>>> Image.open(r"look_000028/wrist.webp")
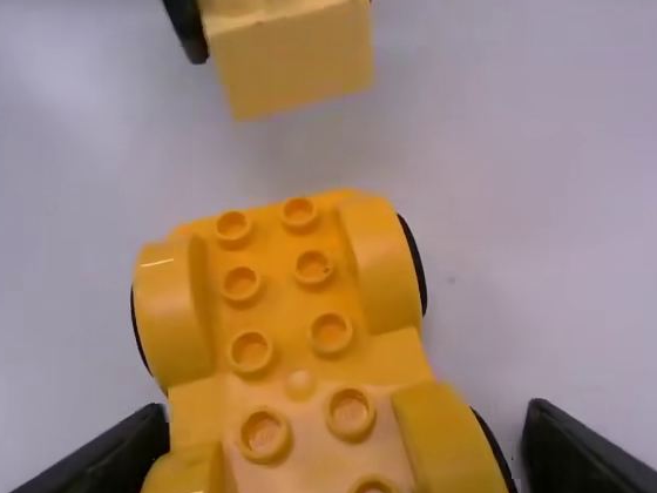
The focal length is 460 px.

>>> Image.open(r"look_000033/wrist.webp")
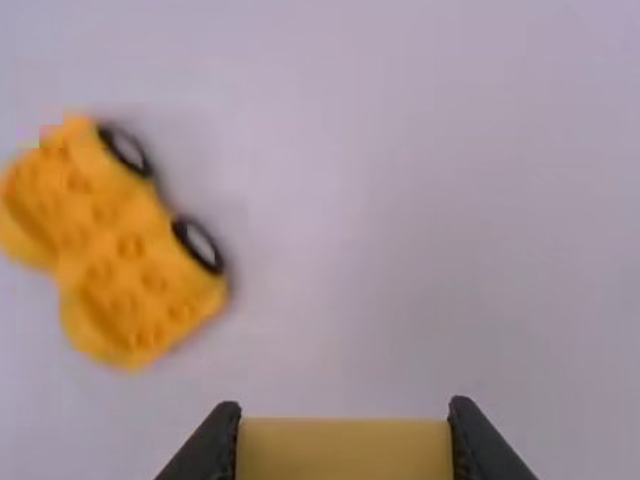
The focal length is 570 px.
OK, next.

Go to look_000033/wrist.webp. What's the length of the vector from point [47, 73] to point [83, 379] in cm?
Roughly 13.1cm.

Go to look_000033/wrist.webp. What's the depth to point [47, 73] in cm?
I'd say 24.3cm.

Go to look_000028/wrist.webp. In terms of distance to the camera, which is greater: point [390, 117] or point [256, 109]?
My answer is point [390, 117].

